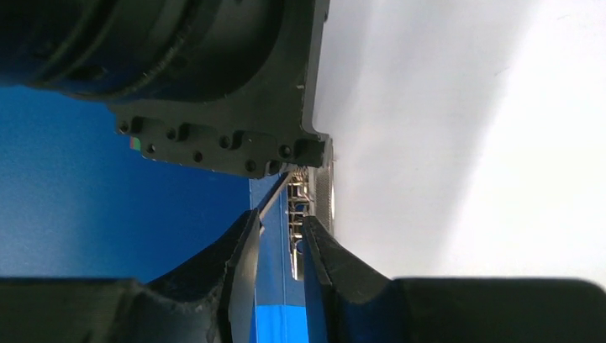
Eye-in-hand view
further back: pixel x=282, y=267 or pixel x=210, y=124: Pixel x=282, y=267
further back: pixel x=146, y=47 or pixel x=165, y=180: Pixel x=165, y=180
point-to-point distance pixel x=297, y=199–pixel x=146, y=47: 15.2 cm
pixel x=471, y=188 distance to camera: 20.3 cm
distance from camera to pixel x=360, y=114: 21.3 cm
